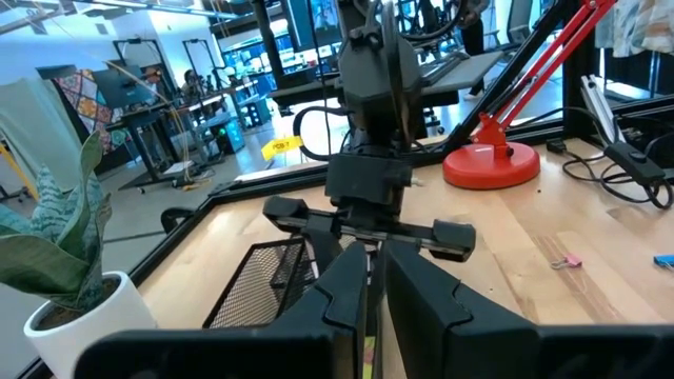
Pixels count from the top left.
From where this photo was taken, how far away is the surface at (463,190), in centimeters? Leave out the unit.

52

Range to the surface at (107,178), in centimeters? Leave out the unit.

479

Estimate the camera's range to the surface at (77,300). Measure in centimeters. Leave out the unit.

34

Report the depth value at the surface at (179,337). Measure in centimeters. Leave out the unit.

3

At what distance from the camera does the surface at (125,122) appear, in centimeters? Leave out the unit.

365

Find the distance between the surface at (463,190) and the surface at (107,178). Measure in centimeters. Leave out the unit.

551

